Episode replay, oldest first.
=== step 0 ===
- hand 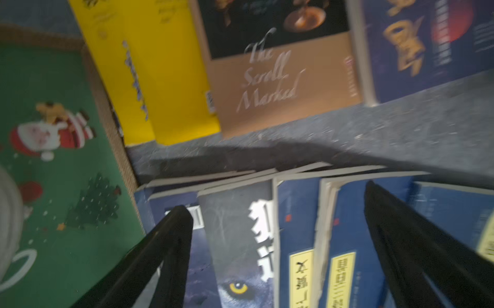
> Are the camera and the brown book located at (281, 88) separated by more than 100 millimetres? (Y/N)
Y
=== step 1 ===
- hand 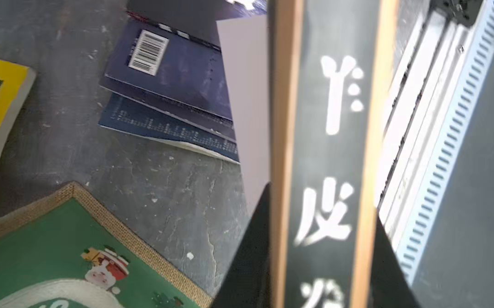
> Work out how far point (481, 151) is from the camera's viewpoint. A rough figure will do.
386 millimetres
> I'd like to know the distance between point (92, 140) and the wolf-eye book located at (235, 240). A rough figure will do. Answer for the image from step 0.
177 millimetres
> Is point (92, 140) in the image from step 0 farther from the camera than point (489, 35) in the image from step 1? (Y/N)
N
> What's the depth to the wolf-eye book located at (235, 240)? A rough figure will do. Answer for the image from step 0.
200 millimetres
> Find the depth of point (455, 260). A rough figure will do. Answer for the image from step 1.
382 millimetres
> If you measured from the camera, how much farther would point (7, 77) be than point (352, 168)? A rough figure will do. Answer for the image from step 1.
281 millimetres
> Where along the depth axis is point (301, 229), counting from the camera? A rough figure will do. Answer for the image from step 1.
58 millimetres
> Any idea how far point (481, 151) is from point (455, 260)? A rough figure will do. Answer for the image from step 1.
148 millimetres
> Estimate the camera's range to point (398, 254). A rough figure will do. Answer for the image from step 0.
79 millimetres
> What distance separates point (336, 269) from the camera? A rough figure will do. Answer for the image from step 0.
204 millimetres
